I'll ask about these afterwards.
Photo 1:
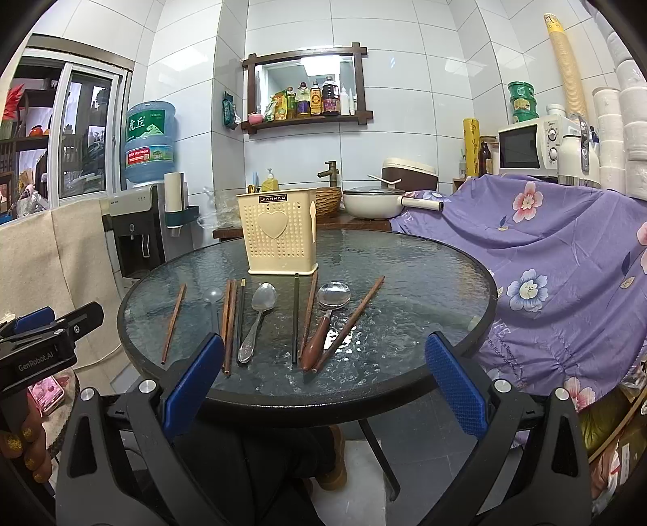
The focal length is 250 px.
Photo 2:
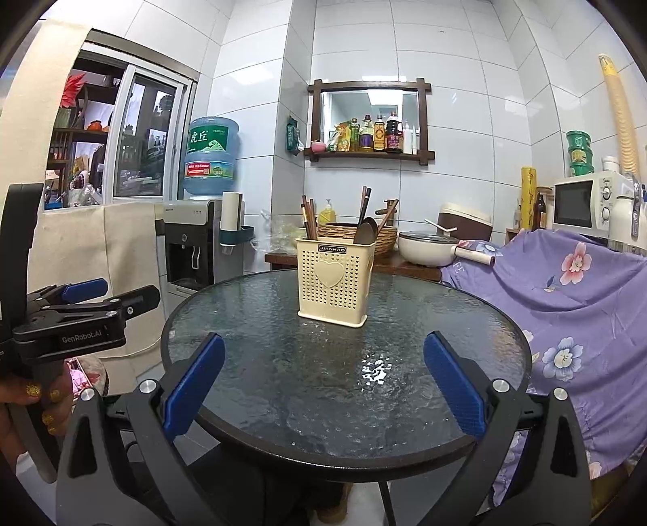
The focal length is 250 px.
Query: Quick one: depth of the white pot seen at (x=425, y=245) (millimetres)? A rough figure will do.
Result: 948 millimeters
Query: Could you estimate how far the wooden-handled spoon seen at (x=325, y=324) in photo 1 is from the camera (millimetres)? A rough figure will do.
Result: 280 millimeters
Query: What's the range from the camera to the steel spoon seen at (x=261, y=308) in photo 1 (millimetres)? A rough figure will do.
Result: 329 millimeters
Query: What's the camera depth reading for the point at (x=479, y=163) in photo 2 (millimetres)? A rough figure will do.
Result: 1179 millimeters
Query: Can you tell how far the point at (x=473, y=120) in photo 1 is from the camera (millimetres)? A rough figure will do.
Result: 1039 millimeters
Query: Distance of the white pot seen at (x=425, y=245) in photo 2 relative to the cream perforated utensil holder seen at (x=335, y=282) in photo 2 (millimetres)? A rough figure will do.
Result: 640 millimeters
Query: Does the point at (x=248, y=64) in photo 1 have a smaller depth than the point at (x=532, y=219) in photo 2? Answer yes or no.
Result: no
